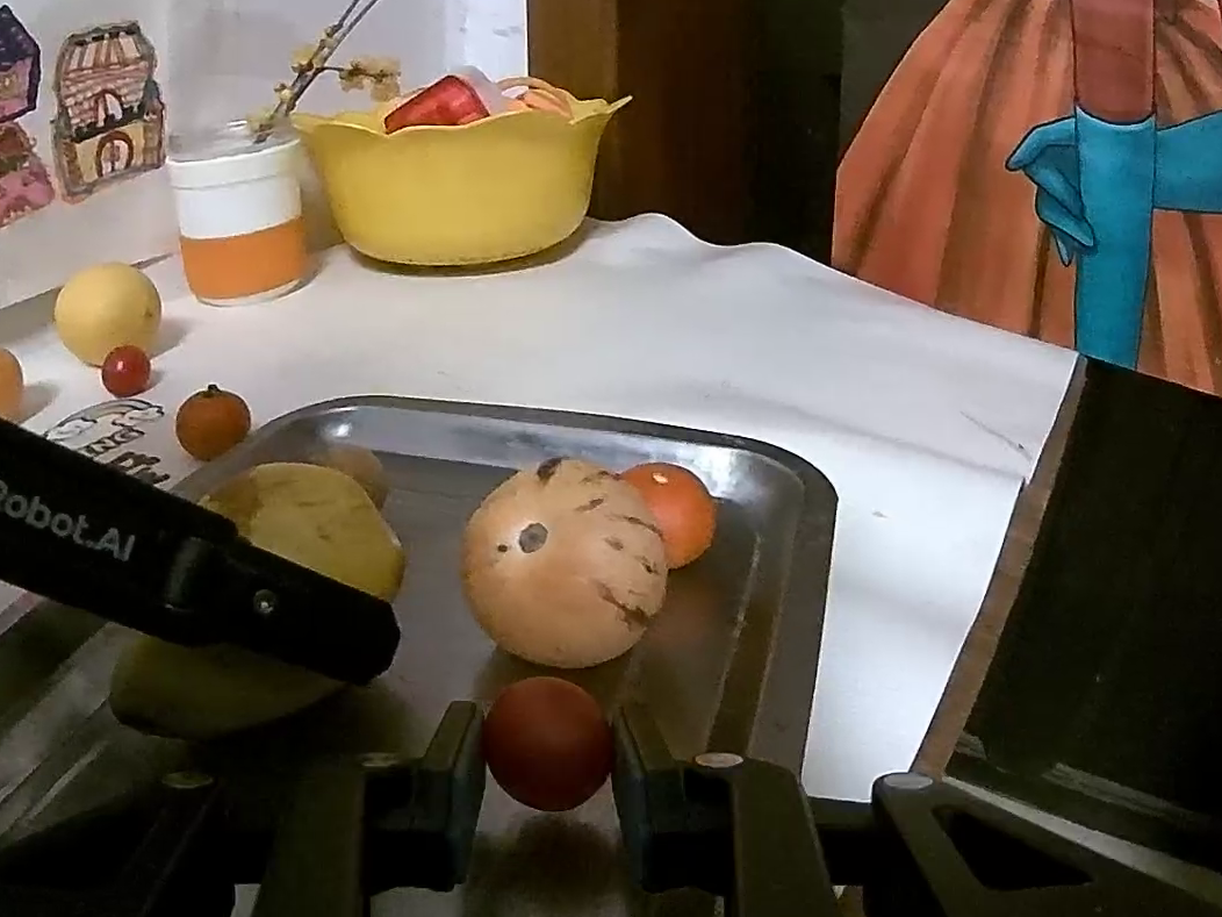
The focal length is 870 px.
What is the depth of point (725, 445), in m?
0.287
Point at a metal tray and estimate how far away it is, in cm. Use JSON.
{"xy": [12, 745], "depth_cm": 18.6}
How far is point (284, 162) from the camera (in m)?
0.465
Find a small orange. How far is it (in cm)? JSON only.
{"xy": [676, 494], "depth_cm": 24.0}
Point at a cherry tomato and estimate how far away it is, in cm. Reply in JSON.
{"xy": [128, 367], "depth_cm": 37.5}
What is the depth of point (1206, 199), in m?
0.533
